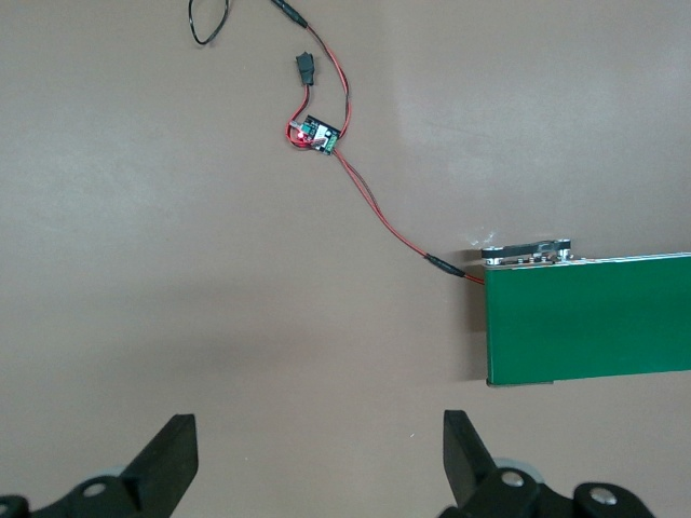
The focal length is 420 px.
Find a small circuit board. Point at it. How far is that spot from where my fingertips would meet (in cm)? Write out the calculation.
Where the fingertips would meet: pixel (322, 421), depth ≈ 16.4 cm
Small circuit board: pixel (325, 135), depth ≈ 54.6 cm
Forward = object depth - fingertip depth = 54.6 - 16.4 = 38.2 cm
Right of the fingertips ≈ -2.0 cm
Down from the fingertips ≈ -23.0 cm
Straight-line distance = sqrt(forward^2 + right^2 + down^2) = sqrt(38.2^2 + (-2.0)^2 + (-23.0)^2) = 44.6 cm
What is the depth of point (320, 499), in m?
0.633
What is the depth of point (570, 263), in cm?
50.8
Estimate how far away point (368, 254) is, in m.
0.578
